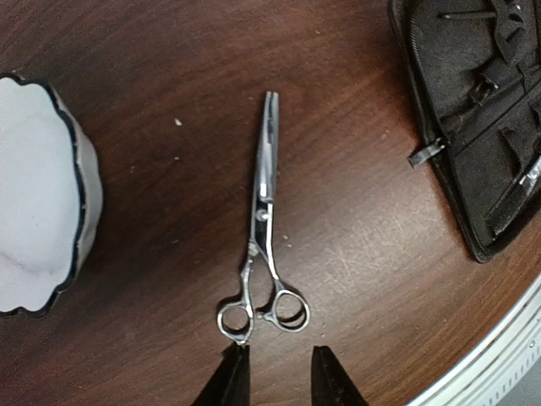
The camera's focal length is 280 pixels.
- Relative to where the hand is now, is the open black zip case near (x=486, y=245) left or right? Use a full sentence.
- For alignment with the open black zip case near (x=486, y=245), the direction of travel is right.
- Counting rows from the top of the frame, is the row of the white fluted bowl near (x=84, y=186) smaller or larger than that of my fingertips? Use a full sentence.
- The row number is smaller for the white fluted bowl near (x=84, y=186).
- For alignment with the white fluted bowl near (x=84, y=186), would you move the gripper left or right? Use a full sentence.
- Horizontally, the white fluted bowl near (x=84, y=186) is offset from the gripper to the left.
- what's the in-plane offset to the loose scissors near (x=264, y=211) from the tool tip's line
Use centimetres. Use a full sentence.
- The lateral and vertical move bringing the gripper in line with the loose scissors near (x=264, y=211) is 1.0 cm left and 2.0 cm up.
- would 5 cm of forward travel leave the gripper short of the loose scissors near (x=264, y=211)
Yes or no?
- Yes.
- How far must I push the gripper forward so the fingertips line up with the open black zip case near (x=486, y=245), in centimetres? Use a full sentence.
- The along-axis distance from the fingertips to the open black zip case near (x=486, y=245) works out to 9.3 cm.
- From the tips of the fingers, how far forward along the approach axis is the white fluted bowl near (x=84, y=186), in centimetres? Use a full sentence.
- Along the gripper's pointing direction, the white fluted bowl near (x=84, y=186) lies ahead of the fingertips by 4.4 cm.
